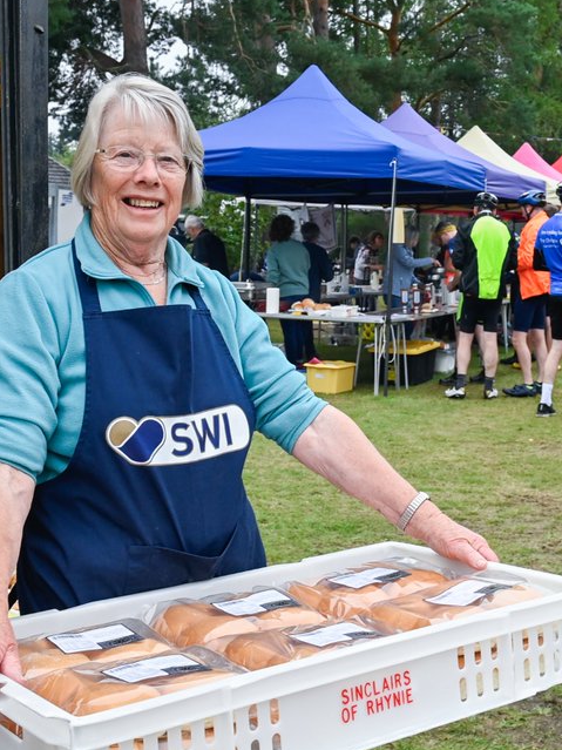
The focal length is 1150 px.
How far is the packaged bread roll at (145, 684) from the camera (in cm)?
160.1
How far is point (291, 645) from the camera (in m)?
1.763
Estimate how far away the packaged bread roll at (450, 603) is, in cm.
196.0
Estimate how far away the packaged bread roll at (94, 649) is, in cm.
178.5
